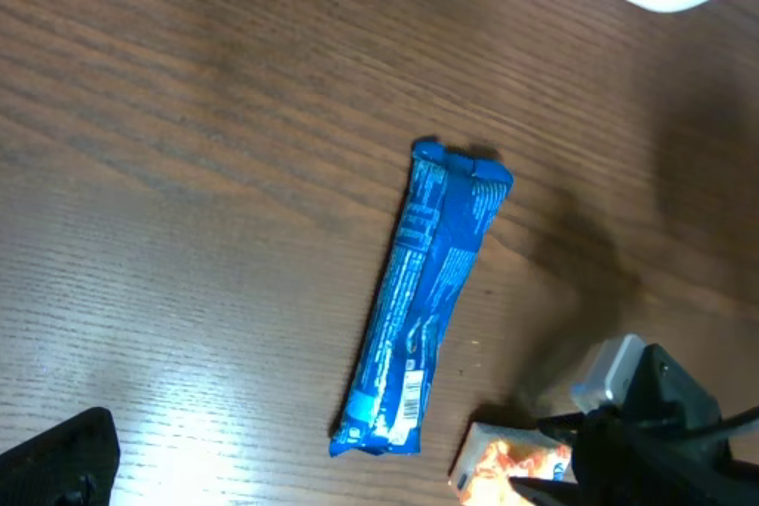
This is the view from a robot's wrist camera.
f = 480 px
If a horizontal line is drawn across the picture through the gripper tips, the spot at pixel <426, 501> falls below it.
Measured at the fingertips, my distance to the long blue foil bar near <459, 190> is 20 cm.
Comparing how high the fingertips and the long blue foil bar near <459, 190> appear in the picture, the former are lower.
